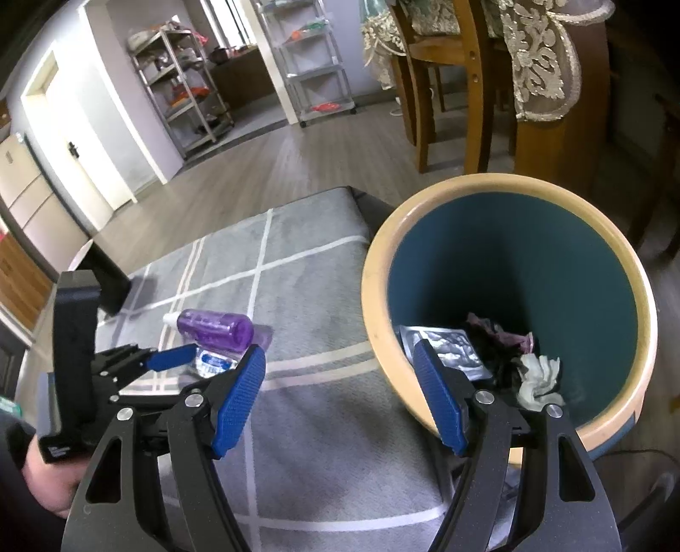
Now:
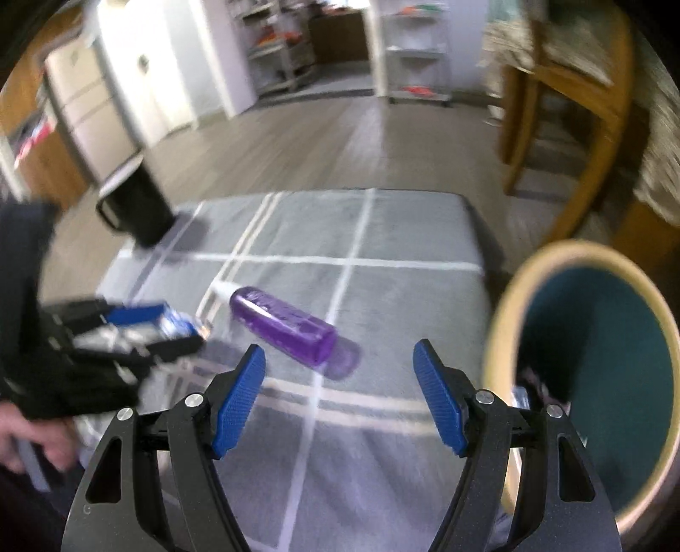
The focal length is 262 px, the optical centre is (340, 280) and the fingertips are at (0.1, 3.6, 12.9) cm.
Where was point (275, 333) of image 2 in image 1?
[207, 334]
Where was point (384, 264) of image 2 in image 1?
[283, 261]
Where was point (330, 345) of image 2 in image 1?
[250, 333]
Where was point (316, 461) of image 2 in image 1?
[256, 423]
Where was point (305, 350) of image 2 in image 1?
[229, 339]
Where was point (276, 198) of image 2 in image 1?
[202, 241]
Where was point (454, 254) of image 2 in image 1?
[338, 234]
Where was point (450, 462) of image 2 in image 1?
[363, 396]
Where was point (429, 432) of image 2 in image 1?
[338, 376]
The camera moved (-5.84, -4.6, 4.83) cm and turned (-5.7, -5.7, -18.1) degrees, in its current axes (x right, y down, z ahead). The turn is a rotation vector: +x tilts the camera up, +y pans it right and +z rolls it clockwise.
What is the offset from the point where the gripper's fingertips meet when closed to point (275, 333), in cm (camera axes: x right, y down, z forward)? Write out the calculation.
Same point in image 1: (207, 334)
Lens distortion: large, but it has little effect on this depth
Corrected for the turn = (207, 334) rotated by (5.7, 5.7, 18.1) degrees = (233, 268)
Parallax in y = 268 - 333 = -65 px
Pixels from centre = 268 - 280 = -12 px
Depth = (focal length * move down - pixels from centre * move ahead) / parallax = (262 * (-4.6) - (-12) * 4.83) / (-65) = (-1205.2 - (-57.96)) / (-65) = -1147.24 / (-65) = 17.6 cm
Right of the camera ≈ -4.6 cm
Down from the camera ≈ 3.7 cm
Offset = (right, down, depth) - fingertips = (-4.6, 3.7, 17.6) - (0.1, 3.6, 12.9) = (-4.7, 0.1, 4.7) cm
Is that point where the fingertips would close? no
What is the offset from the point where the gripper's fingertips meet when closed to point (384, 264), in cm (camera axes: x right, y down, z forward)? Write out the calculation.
Same point in image 1: (283, 261)
Lens distortion: small
Corrected for the turn = (283, 261) rotated by (5.7, 5.7, 18.1) degrees = (322, 223)
Parallax in x = 322 - 384 = -62 px
Pixels from centre = 322 - 340 = -18 px
Depth = (focal length * move right - pixels from centre * move ahead) / parallax = (262 * (-5.84) - (-18) * 4.83) / (-62) = (-1530.08 - (-86.94)) / (-62) = -1443.14 / (-62) = 23.3 cm
Right of the camera = (x - centre x) * depth / focal length = (384 - 340) * 23.3 / 262 = 3.9 cm
Down from the camera = (y - centre y) * depth / focal length = (264 - 280) * 23.3 / 262 = -1.4 cm
Offset = (right, down, depth) - fingertips = (3.9, -1.4, 23.3) - (0.1, 3.6, 12.9) = (3.8, -5.0, 10.4) cm
Is that point where the fingertips would close? no
